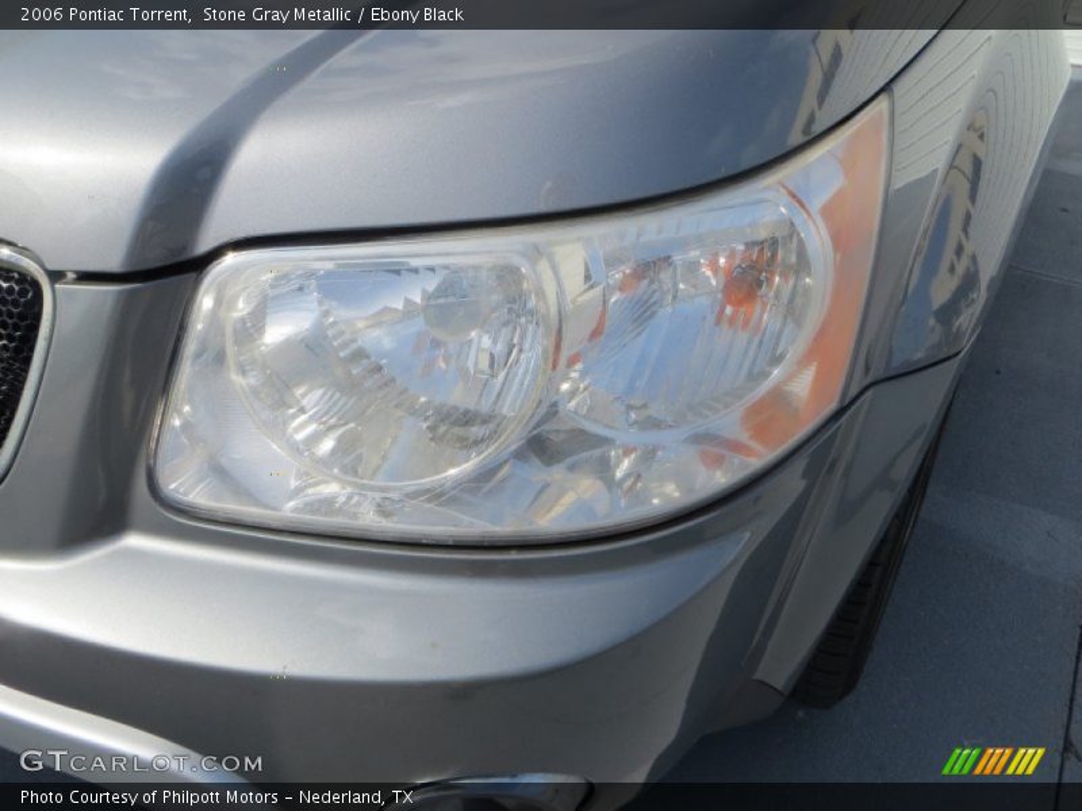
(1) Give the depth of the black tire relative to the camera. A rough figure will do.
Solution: 1.41 m
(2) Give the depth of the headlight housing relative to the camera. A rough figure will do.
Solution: 1.05 m
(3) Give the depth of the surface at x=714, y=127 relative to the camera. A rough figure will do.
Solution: 1.03 m
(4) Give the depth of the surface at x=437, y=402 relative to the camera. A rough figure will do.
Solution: 1.06 m
